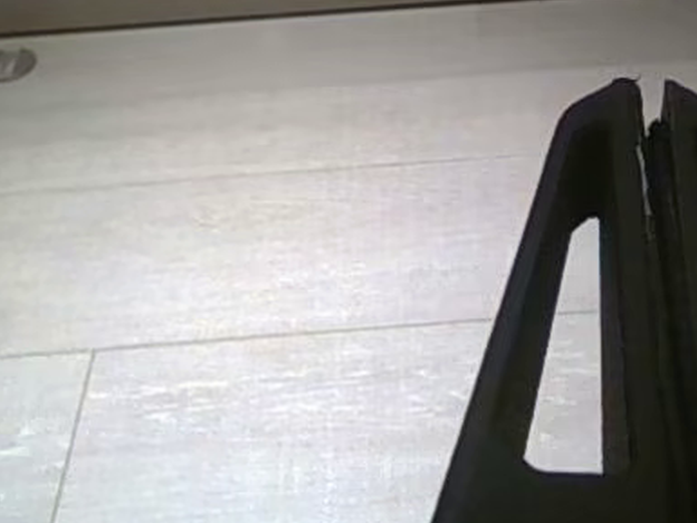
pixel 151,214 vs pixel 384,408 nearer	pixel 384,408
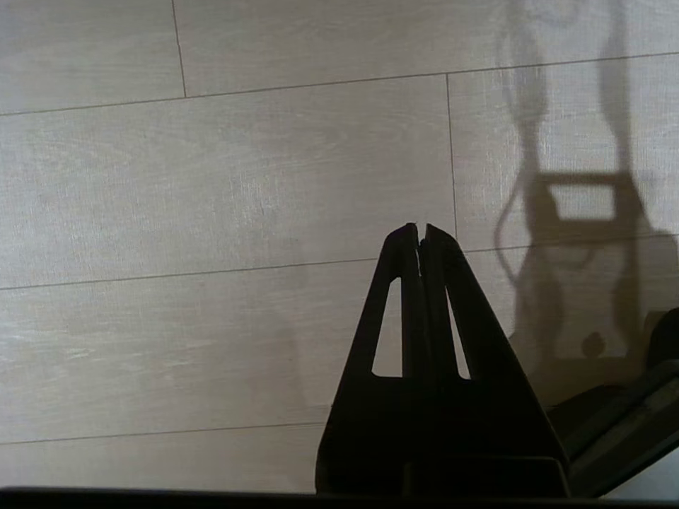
pixel 658,463 vs pixel 269,430 nearer	pixel 658,463
